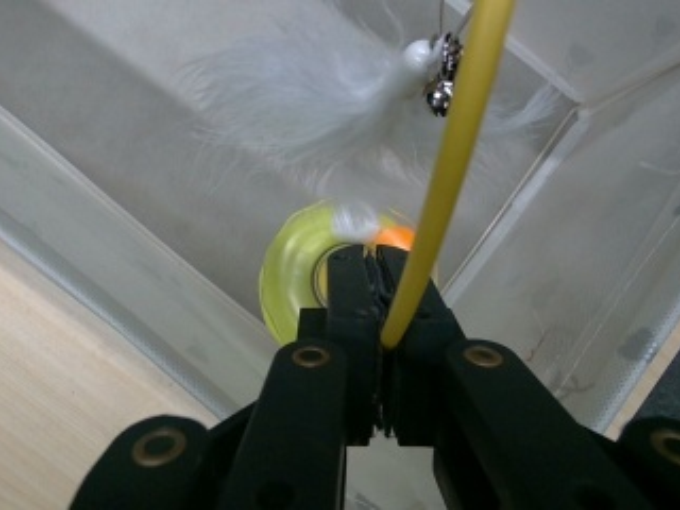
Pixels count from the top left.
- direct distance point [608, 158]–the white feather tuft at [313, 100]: 7.5 in
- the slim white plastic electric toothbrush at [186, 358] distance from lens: can't see any slim white plastic electric toothbrush
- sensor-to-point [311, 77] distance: 12.9 in
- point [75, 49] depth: 12.8 in
